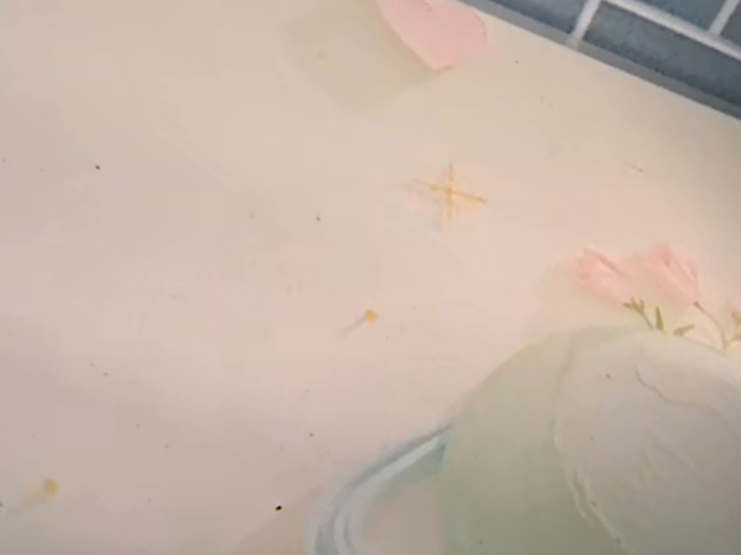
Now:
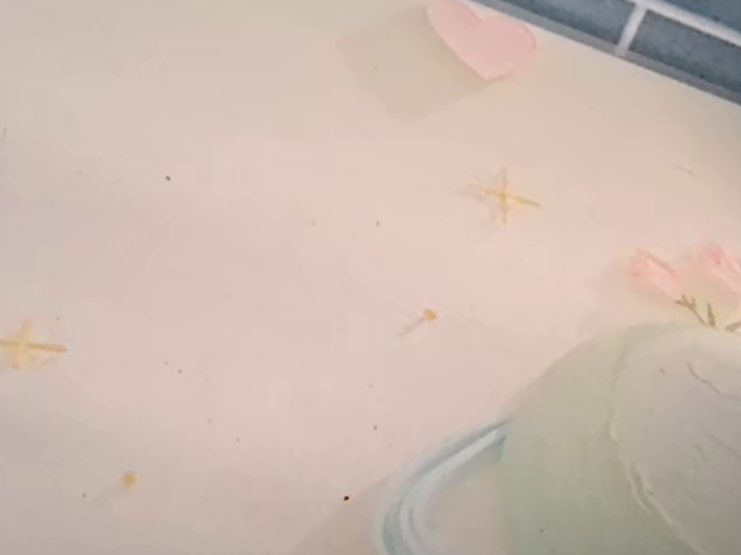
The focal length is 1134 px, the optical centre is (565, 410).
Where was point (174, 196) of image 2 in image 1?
[104, 187]
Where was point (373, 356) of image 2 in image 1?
[311, 359]
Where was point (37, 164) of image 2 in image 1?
out of view
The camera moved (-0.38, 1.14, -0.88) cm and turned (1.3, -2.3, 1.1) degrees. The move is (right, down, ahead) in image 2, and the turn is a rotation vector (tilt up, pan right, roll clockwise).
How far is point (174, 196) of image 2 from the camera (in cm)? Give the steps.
Match in image 1: (104, 187)
Lens distortion: small, but non-square pixels can throw off triangulation
Estimated depth ≈ 40.3 cm
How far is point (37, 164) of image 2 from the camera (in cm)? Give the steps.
Match in image 1: out of view, so can't triangulate
Estimated depth ≈ 38.9 cm
